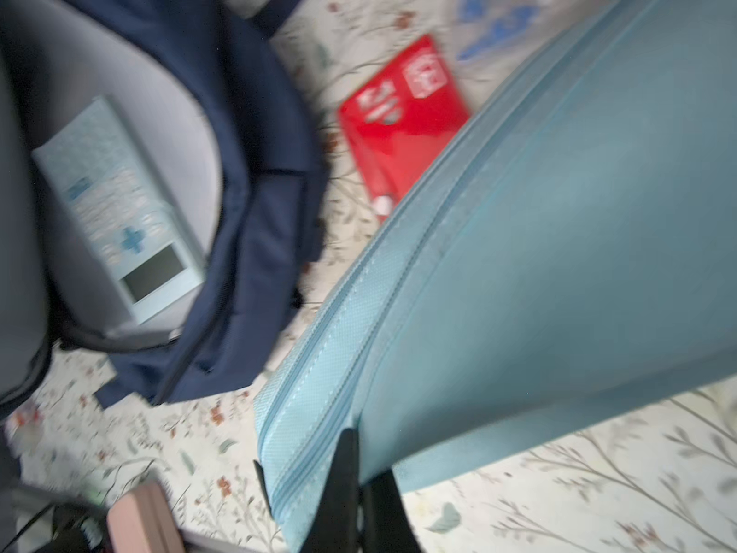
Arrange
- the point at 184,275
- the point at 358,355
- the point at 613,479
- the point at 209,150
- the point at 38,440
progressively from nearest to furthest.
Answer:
the point at 358,355, the point at 613,479, the point at 209,150, the point at 184,275, the point at 38,440

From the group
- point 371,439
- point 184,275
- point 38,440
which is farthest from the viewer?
point 38,440

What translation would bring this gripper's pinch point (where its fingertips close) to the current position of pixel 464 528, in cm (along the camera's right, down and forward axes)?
(6.4, 10.3, 10.8)

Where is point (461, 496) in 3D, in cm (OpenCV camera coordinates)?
(6.0, 13.2, 20.4)

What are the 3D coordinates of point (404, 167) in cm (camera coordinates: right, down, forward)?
(2.3, -6.7, 20.3)

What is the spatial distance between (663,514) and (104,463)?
568 millimetres

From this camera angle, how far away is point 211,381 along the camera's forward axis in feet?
0.812

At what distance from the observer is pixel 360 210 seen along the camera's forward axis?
0.228m

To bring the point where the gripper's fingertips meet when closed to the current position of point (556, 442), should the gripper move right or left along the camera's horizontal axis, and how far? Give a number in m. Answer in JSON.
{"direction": "right", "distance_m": 0.108}

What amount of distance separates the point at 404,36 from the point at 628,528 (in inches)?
11.82

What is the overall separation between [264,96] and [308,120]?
0.033 meters

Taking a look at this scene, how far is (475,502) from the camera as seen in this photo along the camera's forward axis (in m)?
0.200

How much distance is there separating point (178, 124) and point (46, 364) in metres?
0.233

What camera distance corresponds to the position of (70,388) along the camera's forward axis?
0.446 m

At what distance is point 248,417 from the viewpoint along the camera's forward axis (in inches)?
11.31

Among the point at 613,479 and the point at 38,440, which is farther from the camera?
the point at 38,440

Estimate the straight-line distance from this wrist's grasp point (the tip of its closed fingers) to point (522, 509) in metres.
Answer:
0.155

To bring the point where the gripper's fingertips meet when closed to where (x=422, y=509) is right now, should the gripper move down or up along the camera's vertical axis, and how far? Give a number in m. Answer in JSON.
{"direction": "down", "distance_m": 0.100}

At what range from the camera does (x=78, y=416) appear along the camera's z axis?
437mm

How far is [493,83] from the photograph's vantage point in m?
0.186

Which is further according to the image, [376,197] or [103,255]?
[103,255]

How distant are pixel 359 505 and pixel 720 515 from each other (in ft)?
0.634

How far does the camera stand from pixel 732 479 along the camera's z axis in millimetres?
148

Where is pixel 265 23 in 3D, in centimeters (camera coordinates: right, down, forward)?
(-8.9, -20.5, 26.1)

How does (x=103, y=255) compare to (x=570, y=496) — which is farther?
(x=103, y=255)

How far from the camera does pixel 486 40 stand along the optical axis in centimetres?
18.6

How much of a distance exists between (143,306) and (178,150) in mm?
128
